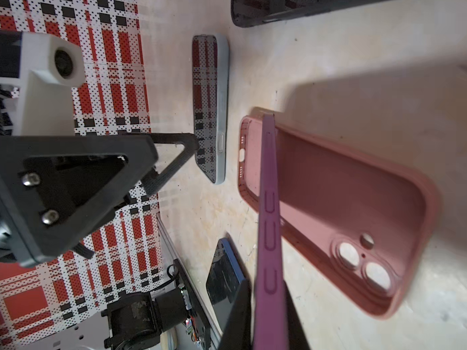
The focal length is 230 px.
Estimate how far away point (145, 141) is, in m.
0.131
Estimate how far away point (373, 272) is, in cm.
12.3
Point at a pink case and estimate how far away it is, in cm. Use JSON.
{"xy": [354, 199], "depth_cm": 12.6}
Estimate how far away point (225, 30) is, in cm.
21.2
